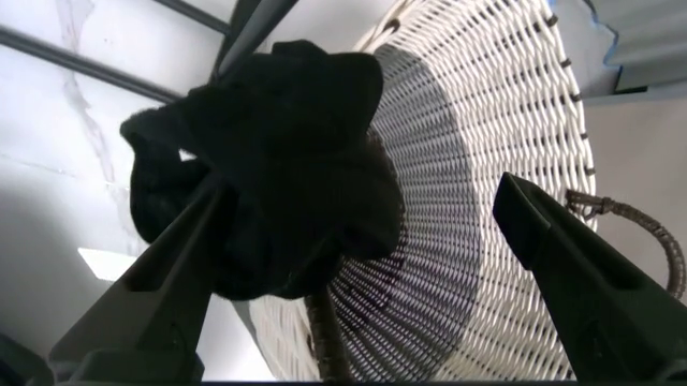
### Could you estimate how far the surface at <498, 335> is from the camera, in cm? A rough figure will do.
42 cm

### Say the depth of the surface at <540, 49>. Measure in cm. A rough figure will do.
32 cm

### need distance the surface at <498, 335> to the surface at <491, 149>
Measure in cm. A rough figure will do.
22 cm

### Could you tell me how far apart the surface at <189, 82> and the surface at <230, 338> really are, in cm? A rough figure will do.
45 cm

